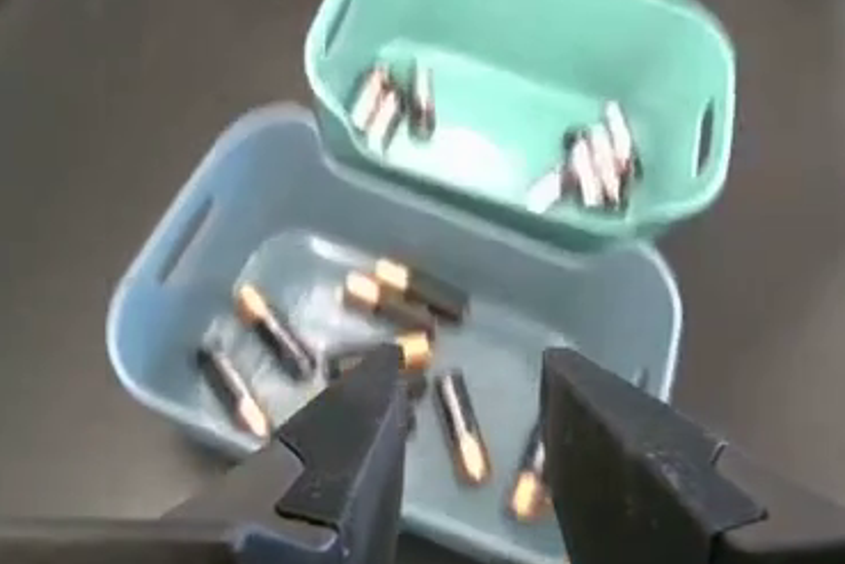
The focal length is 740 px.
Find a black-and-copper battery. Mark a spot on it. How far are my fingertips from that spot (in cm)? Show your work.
Where the fingertips would meet: at (474, 387), depth ≈ 11.0 cm
Black-and-copper battery: at (257, 315), depth ≈ 34.2 cm
Ahead = object depth - fingertip depth = 34.2 - 11.0 = 23.2 cm
Right of the fingertips ≈ -7.8 cm
Down from the fingertips ≈ 0.8 cm
Total distance = √(ahead² + right² + down²) = √(23.2² + (-7.8)² + 0.8²) = 24.5 cm
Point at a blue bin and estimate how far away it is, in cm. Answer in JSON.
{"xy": [278, 218], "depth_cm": 36.3}
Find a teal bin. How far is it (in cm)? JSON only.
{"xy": [543, 35], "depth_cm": 44.2}
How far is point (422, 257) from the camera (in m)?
0.364
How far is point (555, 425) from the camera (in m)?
0.096
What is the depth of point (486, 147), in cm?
42.6
